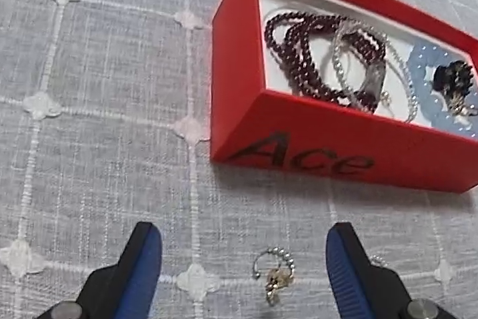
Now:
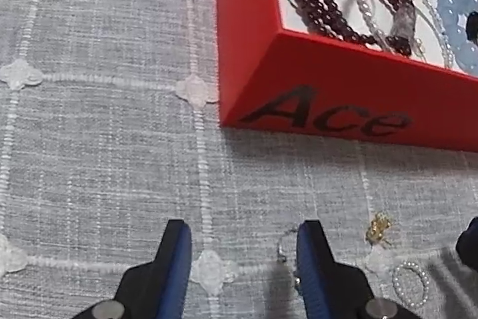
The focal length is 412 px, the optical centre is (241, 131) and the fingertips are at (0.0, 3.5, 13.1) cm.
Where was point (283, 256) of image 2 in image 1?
[257, 272]
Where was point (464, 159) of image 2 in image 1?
[426, 196]
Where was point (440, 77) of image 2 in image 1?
[399, 130]
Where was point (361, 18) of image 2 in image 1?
[334, 75]
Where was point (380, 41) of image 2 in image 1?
[349, 96]
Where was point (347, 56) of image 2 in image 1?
[318, 112]
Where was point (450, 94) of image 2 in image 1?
[408, 143]
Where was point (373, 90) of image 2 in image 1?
[340, 138]
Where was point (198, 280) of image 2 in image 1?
[186, 288]
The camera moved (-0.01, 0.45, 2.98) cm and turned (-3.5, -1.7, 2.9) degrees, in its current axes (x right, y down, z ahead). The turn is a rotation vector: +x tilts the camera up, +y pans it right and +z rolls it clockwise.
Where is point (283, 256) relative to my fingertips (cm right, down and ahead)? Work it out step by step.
Same point in image 1: (257, 272)
Lens distortion: too large to triangulate
Estimated depth ~ 14.5 cm
Right of the camera = (x - centre x) * depth / focal length = (283 - 241) * 14.5 / 412 = 1.5 cm
Down from the camera = (y - centre y) * depth / focal length = (256 - 131) * 14.5 / 412 = 4.4 cm
From the fingertips = (right, down, depth) - fingertips = (1.5, 4.4, 14.5) - (0.0, 3.5, 13.1) = (1.5, 0.9, 1.4) cm
Is that point where the fingertips would close? maybe
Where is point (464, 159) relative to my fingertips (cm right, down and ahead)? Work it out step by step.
Same point in image 1: (426, 196)
Lens distortion: too large to triangulate
Estimated depth ~ 19.9 cm
Right of the camera ~ 12.1 cm
Down from the camera ~ 1.5 cm
From the fingertips = (right, down, depth) - fingertips = (12.1, 1.5, 19.9) - (0.0, 3.5, 13.1) = (12.1, -2.0, 6.8) cm
Is that point where the fingertips would close? no
